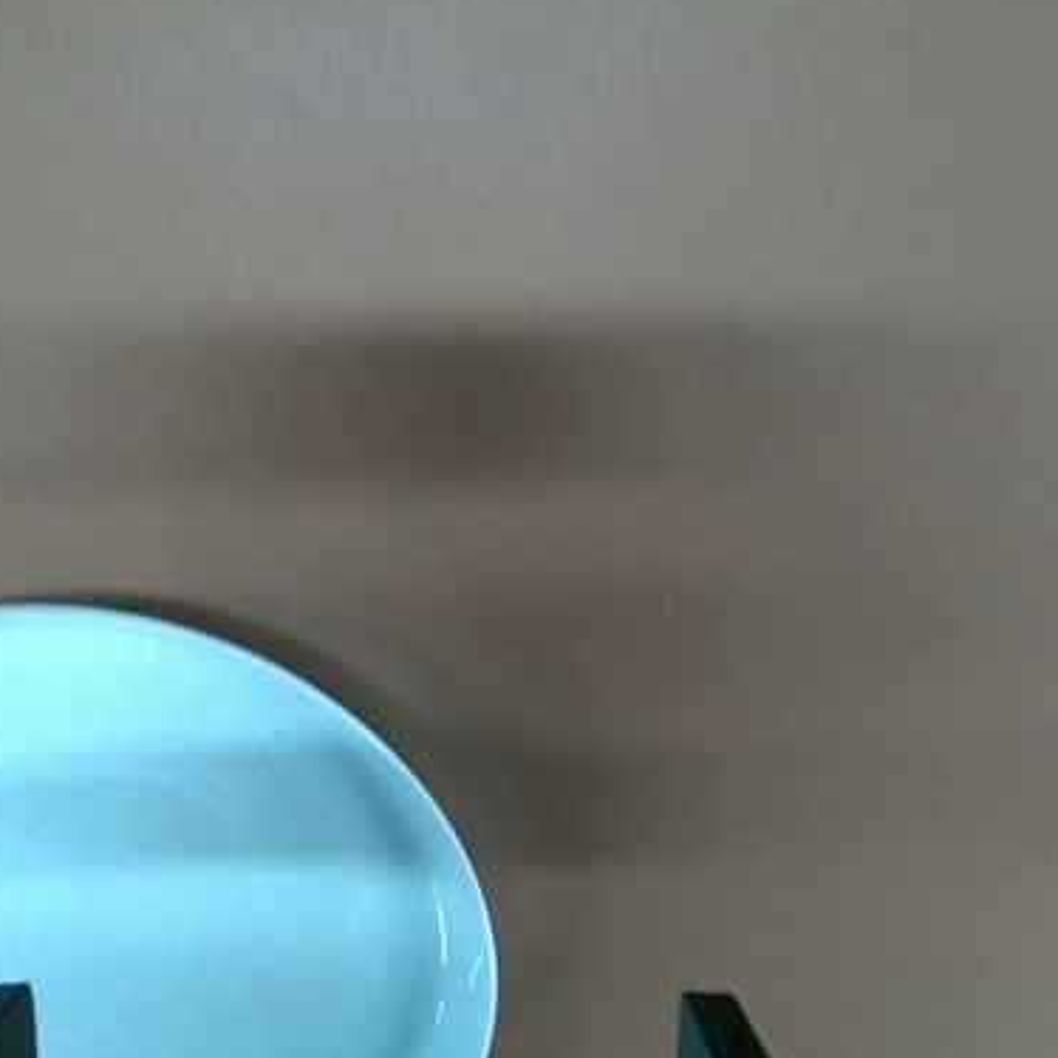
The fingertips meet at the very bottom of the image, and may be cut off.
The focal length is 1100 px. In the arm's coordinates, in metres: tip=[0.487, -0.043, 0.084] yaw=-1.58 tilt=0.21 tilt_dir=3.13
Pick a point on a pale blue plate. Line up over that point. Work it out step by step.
Pale blue plate: at (69, 929)
Going straight down, the gripper lands at: (387, 769)
Gap right in the image ~ -0.079 m
Gap up in the image ~ -0.046 m
Image right, in the arm's axes = (cos(yaw), sin(yaw)) = (cos(-1.58), sin(-1.58)) = (-0.009, -1.000)
Image up, in the arm's axes = (-sin(yaw), cos(yaw)) = (1.000, -0.009)
Move = gap right * image right + gap up * image up = -0.079 * (-0.009, -1.000) + (-0.046) * (1.000, -0.009) = (-0.045, 0.079) m
Target = tip + move = (0.487, -0.043) + (-0.045, 0.079) = (0.442, 0.036) m
Length of the move = sqrt((-0.045)**2 + 0.079**2) = 0.091 m
Already lined up (within 0.02 m)? 0.091 >= 0.02, so no
